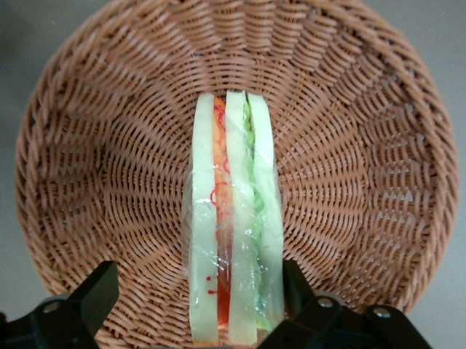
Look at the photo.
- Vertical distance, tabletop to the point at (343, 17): 0.060 m
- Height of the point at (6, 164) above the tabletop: 0.000 m
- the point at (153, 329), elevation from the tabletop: 0.034 m
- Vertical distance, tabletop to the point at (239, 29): 0.033 m
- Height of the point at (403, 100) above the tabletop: 0.052 m
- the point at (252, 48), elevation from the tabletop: 0.021 m
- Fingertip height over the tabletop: 0.084 m
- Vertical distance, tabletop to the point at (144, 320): 0.032 m
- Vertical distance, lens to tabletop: 0.236 m
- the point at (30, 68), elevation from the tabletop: 0.000 m
